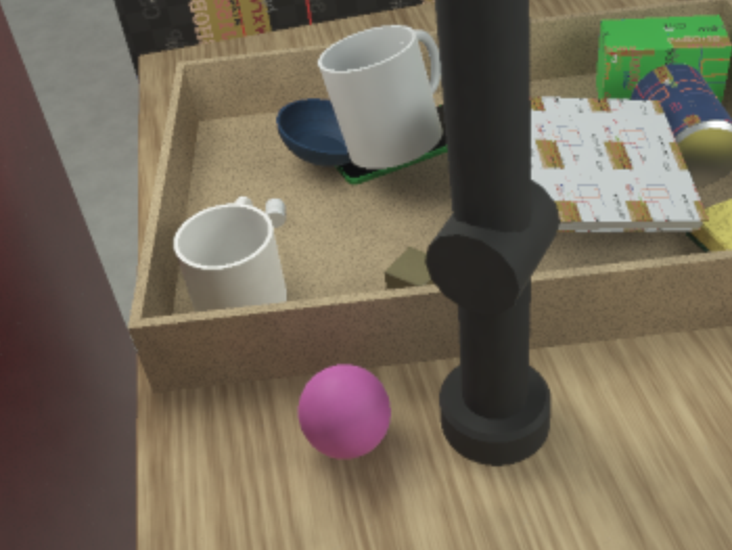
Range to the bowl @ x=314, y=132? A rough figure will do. About 94 cm from the camera.
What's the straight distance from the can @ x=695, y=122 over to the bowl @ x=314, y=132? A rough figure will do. Around 37 cm.
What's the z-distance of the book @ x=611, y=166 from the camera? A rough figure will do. Estimated at 77 cm.
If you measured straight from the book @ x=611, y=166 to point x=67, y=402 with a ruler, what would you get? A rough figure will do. It comes to 67 cm.
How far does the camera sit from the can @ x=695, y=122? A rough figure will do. That's 80 cm.
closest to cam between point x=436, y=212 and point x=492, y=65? Point x=492, y=65 is closest.
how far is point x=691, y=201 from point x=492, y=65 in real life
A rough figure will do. It comes to 38 cm.
